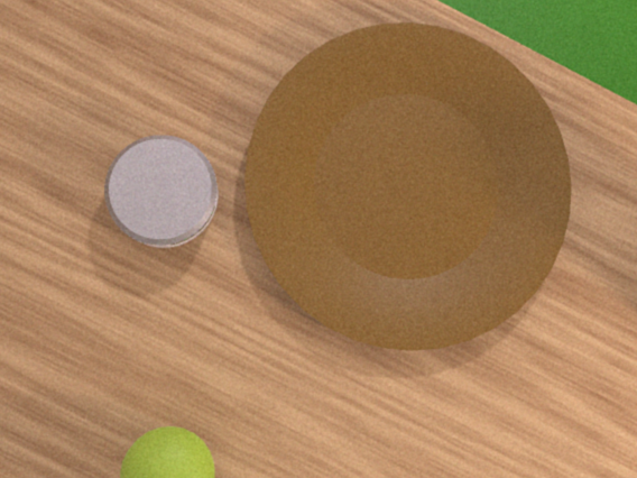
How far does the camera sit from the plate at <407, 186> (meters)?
0.636

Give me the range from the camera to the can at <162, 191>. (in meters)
0.584

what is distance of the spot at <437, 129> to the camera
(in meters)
0.642

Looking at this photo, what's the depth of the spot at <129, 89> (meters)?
0.623

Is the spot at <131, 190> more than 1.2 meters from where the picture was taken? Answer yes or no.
No.

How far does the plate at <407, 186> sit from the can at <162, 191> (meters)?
0.199

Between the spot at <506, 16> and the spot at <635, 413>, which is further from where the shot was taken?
spot at <506, 16>

